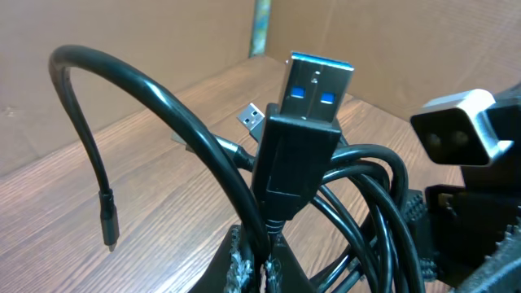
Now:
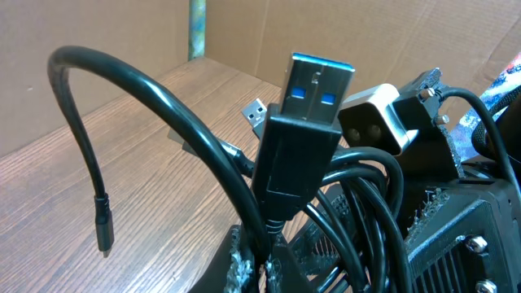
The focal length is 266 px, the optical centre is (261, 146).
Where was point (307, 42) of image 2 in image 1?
[371, 43]
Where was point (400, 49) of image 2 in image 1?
[479, 53]
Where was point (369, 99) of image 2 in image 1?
[458, 104]
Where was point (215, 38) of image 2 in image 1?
[276, 37]
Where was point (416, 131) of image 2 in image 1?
[510, 142]
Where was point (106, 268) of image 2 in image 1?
[164, 243]
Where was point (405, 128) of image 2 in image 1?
[498, 137]
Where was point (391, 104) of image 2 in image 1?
[484, 111]
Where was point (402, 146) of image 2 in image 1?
[492, 157]
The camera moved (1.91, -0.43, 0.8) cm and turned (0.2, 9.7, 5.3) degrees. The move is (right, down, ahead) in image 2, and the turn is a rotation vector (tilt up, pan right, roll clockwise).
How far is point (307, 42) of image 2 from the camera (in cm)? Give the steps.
Same point in image 1: (371, 43)
Lens distortion: small
Corrected for the turn = (371, 43) rotated by (-0.2, -9.7, -5.3) degrees = (312, 42)
Parallax in x = 312 − 307 = 5 px, too small to triangulate
Depth ≈ 76.1 cm
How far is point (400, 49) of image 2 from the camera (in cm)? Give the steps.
Same point in image 1: (479, 53)
Lens distortion: small
Corrected for the turn = (479, 53) rotated by (-0.2, -9.7, -5.3) degrees = (404, 48)
Parallax in x = 404 − 400 = 4 px, too small to triangulate
Depth ≈ 66.7 cm
